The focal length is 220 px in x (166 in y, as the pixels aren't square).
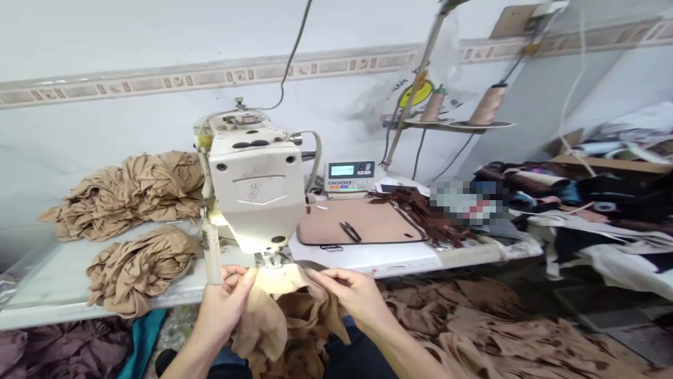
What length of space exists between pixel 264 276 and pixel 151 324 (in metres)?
1.146

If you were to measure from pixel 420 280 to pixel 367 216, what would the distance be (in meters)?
0.745

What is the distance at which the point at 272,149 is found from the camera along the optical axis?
18.3 centimetres

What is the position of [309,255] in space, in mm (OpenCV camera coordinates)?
(-64, 213, 523)

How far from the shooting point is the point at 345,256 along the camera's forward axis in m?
0.535

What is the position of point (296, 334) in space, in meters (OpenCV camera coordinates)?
(-0.077, 0.401, 0.419)

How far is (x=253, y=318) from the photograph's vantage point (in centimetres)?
29.1

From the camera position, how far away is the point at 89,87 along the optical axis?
463mm

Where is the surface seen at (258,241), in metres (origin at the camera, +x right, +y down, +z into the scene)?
(-0.091, 0.082, 0.242)

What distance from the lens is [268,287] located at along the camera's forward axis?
287 millimetres

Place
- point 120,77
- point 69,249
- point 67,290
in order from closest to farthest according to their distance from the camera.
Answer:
1. point 67,290
2. point 69,249
3. point 120,77

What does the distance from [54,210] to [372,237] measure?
3.052 ft

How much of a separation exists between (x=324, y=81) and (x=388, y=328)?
0.888 metres

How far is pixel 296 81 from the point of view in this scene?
2.542 feet

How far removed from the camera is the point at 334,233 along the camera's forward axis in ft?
1.929

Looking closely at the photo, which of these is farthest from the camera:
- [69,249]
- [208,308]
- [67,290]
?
[69,249]

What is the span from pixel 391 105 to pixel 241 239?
32.23 inches

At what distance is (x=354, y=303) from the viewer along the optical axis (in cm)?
31.6

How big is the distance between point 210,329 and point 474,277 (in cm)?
132.6

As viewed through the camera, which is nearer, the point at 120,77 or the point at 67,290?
the point at 67,290

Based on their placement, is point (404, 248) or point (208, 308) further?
point (404, 248)

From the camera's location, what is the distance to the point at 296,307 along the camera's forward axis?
1.369 feet
